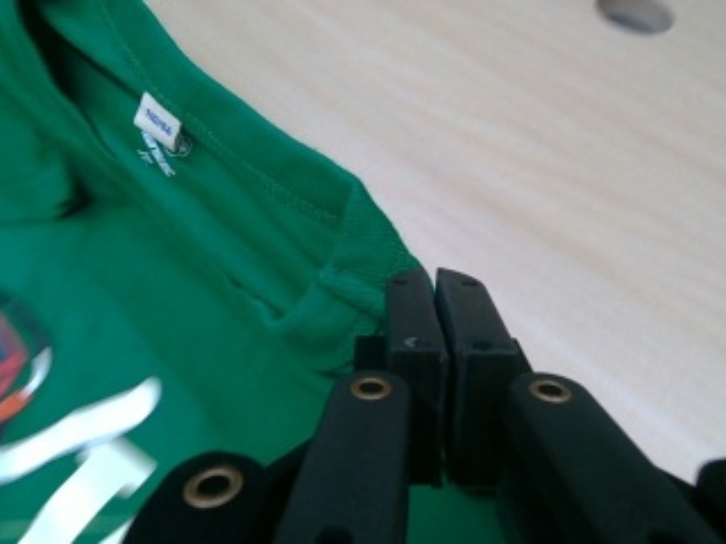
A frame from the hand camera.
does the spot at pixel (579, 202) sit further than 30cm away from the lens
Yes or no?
no
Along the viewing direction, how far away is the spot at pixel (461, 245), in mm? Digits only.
209
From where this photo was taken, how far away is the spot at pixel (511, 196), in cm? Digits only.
22.4
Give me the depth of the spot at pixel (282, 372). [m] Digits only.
0.179
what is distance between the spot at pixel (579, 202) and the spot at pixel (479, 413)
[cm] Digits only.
18.0
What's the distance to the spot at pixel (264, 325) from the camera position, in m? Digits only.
0.178
